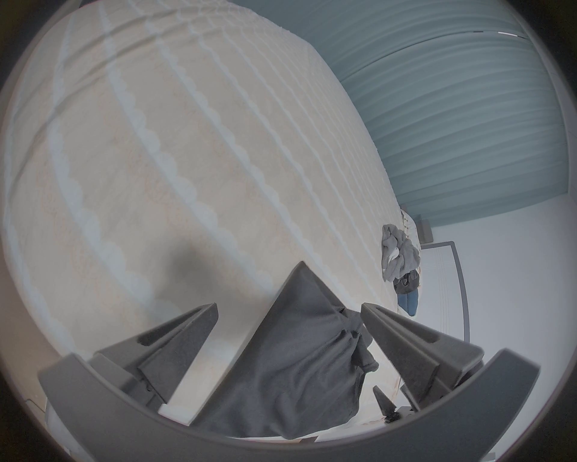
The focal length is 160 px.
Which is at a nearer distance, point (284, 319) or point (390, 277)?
point (284, 319)

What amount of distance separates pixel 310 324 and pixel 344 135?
524 millimetres

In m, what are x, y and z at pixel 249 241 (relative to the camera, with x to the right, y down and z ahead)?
(-0.039, 0.010, 0.153)

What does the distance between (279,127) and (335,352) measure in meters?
0.34

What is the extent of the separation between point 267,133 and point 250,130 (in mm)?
29

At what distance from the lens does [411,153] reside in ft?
3.50

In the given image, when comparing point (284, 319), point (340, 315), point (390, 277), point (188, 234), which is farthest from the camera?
point (390, 277)

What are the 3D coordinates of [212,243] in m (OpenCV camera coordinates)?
(-0.065, 0.010, 0.126)

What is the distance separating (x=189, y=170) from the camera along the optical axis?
12.0 cm

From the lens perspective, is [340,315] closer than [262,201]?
No

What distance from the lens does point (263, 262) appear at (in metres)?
0.16

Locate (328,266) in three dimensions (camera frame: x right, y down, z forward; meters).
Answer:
(0.064, 0.056, 0.241)

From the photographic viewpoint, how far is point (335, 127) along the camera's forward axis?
40.0 centimetres

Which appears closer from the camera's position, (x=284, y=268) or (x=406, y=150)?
(x=284, y=268)

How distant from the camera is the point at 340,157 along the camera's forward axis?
36.1 cm

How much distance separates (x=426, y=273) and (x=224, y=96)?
1605 mm

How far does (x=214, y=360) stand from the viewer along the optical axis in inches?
3.98

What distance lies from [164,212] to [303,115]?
1.029 feet

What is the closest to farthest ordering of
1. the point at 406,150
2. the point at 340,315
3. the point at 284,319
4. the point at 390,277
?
the point at 284,319
the point at 340,315
the point at 390,277
the point at 406,150

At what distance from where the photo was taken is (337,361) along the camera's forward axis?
180mm

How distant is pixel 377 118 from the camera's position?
40.82 inches

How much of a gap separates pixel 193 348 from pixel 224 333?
0.06 metres

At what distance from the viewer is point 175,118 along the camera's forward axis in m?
0.11
